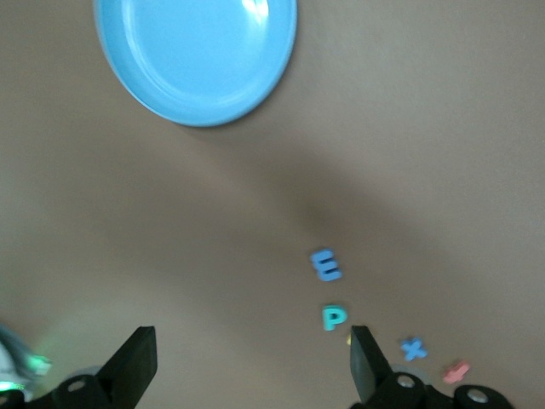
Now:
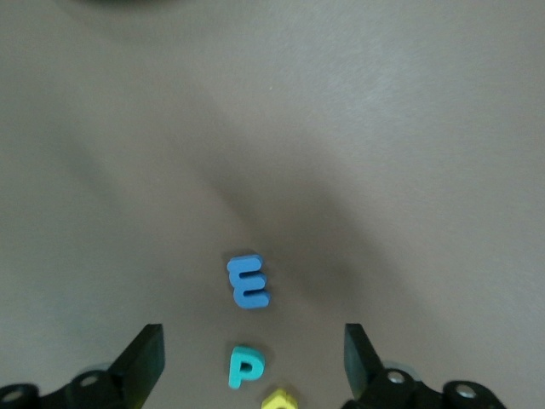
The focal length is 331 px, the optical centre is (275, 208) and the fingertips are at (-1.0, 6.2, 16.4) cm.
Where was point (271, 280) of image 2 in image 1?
[341, 262]
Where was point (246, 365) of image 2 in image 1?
[334, 315]
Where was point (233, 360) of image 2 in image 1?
[324, 314]
